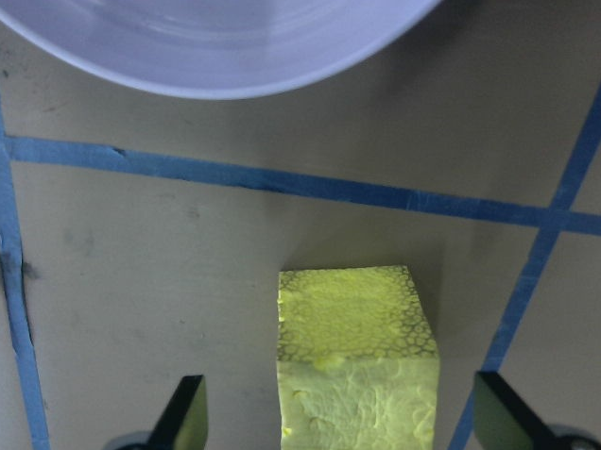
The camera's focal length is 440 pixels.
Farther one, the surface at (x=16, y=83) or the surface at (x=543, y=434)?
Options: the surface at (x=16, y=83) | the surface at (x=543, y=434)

the surface at (x=16, y=83)

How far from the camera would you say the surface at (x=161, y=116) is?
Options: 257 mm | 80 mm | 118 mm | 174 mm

174 mm

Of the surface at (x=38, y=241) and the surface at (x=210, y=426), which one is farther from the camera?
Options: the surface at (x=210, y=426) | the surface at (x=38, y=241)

the surface at (x=210, y=426)

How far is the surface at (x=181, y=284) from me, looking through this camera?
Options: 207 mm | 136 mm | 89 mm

207 mm

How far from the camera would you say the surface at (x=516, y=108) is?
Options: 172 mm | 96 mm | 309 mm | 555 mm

172 mm

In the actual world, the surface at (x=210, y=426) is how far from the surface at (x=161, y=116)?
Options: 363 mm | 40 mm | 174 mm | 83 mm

174 mm

